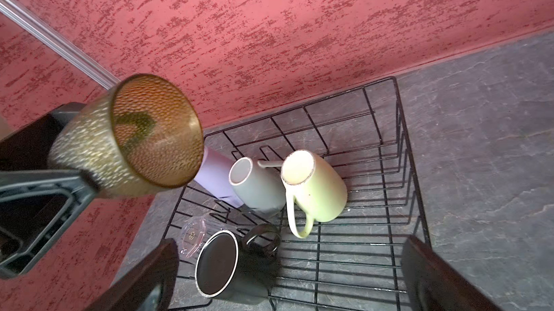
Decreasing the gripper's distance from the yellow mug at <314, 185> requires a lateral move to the right.
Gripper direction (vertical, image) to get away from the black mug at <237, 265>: up.
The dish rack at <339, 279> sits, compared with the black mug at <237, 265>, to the right in the photo.
